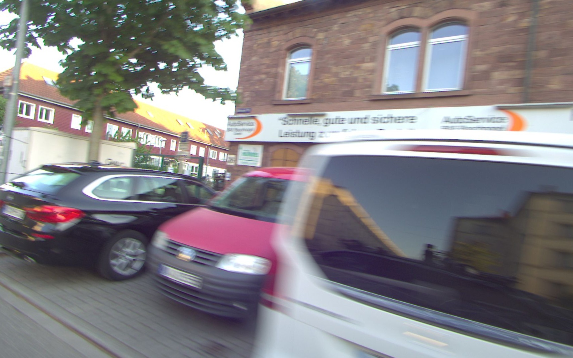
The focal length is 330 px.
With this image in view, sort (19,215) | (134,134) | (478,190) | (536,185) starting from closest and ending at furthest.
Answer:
1. (536,185)
2. (478,190)
3. (19,215)
4. (134,134)

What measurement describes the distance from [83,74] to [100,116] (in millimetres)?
1286

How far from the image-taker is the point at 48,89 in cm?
2823

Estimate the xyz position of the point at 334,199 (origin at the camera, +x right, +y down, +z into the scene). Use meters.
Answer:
(0.26, 0.11, 1.78)

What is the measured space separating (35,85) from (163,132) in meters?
12.3

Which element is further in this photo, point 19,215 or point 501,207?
point 19,215

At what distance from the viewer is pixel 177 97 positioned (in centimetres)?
917

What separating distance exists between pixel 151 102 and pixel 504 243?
8.57 metres

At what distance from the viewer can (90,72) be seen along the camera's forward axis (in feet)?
21.0

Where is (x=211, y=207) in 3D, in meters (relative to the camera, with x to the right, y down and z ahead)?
(-1.02, 0.38, 4.48)

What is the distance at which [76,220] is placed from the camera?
149 inches

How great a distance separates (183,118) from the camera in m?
45.0

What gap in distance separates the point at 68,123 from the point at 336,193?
3364 centimetres

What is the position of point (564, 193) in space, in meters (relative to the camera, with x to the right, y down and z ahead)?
(1.10, 0.06, 1.32)

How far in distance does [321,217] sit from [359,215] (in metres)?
0.20

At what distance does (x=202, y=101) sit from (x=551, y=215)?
683 centimetres

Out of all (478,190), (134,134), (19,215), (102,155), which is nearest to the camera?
(478,190)

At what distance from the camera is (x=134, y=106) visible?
680 centimetres

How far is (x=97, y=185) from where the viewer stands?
165 inches

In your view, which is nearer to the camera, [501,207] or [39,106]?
[501,207]

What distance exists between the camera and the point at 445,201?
150 centimetres

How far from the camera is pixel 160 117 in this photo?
39.9 meters
